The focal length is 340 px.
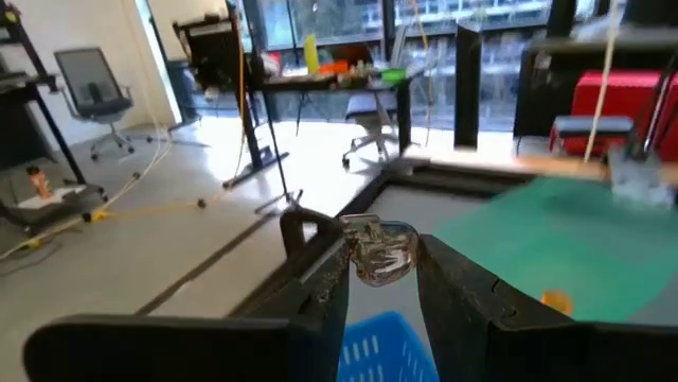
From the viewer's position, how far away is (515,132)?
2.71 m

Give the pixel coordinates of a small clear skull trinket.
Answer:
[381,252]

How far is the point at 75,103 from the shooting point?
11.008ft

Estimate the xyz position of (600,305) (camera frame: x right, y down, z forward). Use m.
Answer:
(0.214, 0.092, 0.281)

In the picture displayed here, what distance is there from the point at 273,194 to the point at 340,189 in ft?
1.58

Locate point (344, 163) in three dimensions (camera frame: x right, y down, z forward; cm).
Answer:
(2.4, -24.9, 280.1)

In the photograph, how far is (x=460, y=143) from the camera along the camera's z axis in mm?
2053

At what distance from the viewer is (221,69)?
83.92 inches

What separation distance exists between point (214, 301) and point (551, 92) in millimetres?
2427

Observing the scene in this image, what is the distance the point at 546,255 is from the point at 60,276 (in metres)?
2.40

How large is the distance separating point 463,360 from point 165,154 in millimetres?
4021

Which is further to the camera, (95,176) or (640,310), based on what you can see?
(95,176)

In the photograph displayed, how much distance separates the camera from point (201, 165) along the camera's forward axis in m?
3.20

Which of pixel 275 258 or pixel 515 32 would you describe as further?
pixel 515 32

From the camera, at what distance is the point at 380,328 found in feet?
0.75

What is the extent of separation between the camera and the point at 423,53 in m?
3.05

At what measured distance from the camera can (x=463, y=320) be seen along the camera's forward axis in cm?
6.7

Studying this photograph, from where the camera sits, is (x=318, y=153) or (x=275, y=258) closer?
(x=275, y=258)
